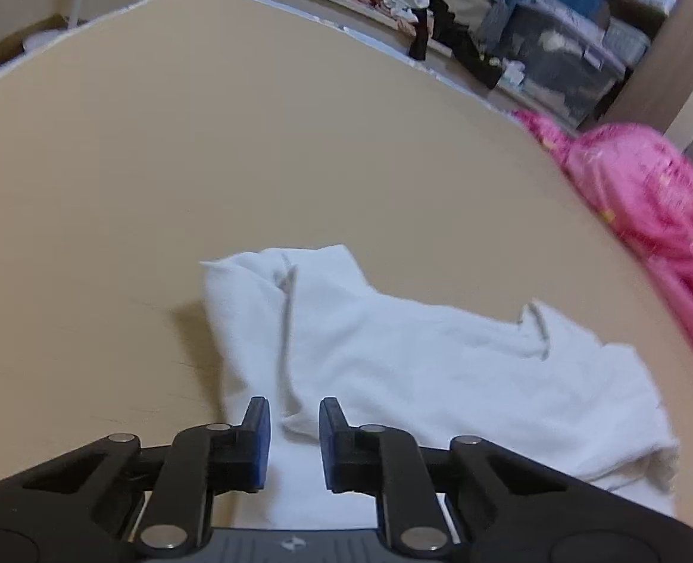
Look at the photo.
Operator: Which one's nearer, point column 304, row 89 or point column 176, row 213?
Robot: point column 176, row 213
Operator: Which one's nearer, point column 278, row 49 or point column 433, row 354?
Robot: point column 433, row 354
Operator: Which one's nearer, point column 348, row 446 or point column 522, row 474?
Robot: point column 522, row 474
Operator: Please tell me the depth of point column 101, row 247 as seen from the camera. No need to be exact. Don't use digits.
Robot: twenty-six centimetres
Operator: how far apart point column 304, row 89 and point column 522, row 474
No need to be exact. Don't use digits.
Robot: sixty-seven centimetres
Operator: distance from point column 348, row 446 to point column 176, row 213? No need to be exact. Don't use digits.
Robot: twenty-seven centimetres
